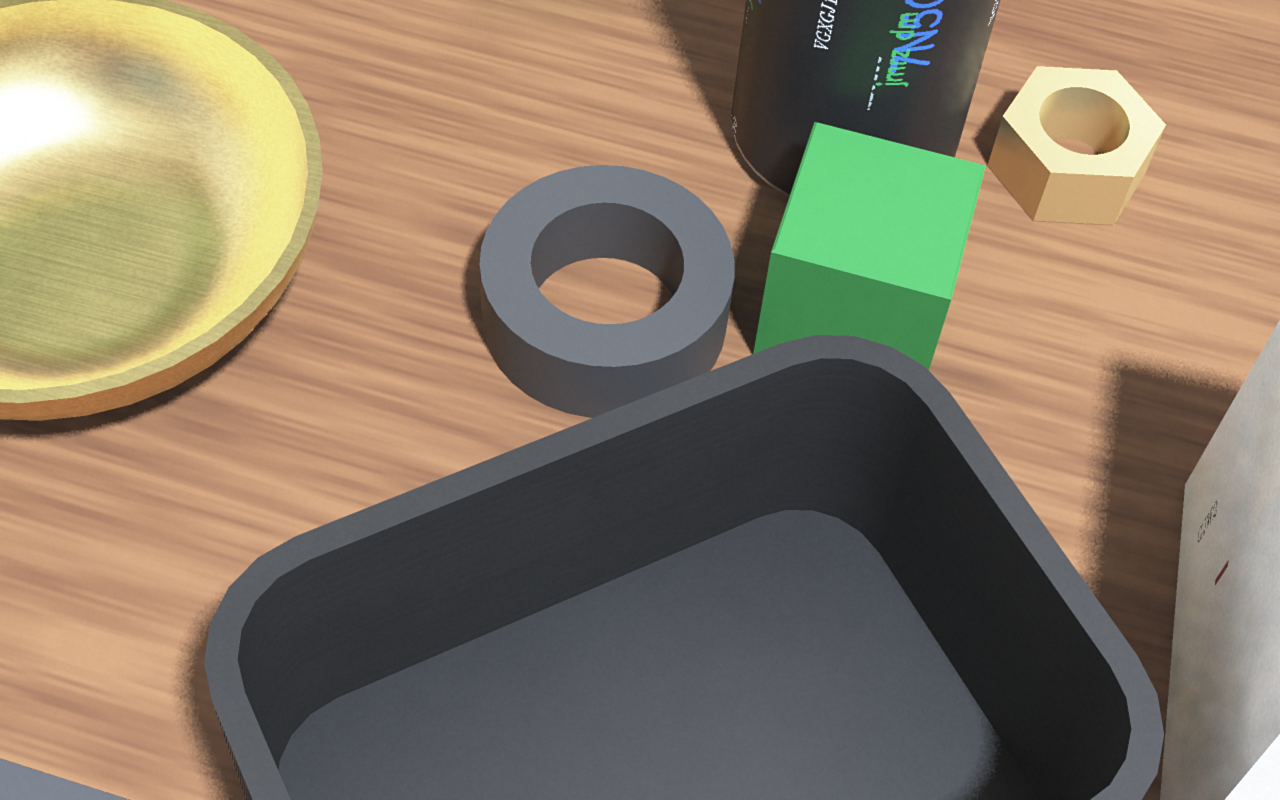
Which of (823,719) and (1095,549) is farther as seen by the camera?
(1095,549)

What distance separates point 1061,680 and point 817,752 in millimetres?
51

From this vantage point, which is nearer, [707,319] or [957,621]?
[957,621]

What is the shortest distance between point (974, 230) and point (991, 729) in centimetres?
12.4

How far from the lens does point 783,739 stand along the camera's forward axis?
0.34 m

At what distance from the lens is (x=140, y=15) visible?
15.83 inches

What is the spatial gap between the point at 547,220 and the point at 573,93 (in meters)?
0.06

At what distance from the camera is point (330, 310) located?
0.40 m

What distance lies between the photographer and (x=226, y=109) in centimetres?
40.5

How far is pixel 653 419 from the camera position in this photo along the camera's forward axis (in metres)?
0.32

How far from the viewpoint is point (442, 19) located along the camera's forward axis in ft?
1.46

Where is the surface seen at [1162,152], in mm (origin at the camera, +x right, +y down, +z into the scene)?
(123, -58, 433)

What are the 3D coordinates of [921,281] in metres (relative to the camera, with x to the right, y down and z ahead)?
(0.055, -0.023, 0.361)

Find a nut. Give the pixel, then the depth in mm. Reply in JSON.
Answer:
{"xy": [1084, 119], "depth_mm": 428}

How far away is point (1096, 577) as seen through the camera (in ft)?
1.21

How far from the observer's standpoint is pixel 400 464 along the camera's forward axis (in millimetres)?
375

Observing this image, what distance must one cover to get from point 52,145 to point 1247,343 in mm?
268
